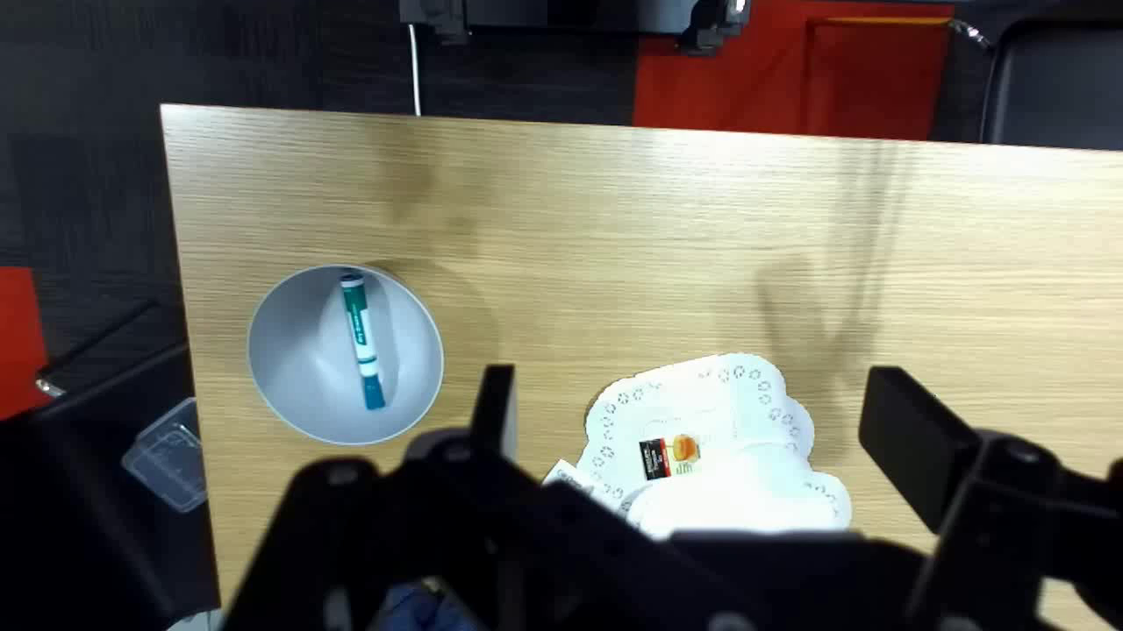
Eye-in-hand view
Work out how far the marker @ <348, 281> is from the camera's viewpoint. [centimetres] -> 58.3 centimetres
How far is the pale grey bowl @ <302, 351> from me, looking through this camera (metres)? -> 0.617 metres
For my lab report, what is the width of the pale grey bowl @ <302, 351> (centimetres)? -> 16.9 centimetres
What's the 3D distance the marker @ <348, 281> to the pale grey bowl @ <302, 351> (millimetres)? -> 93 millimetres
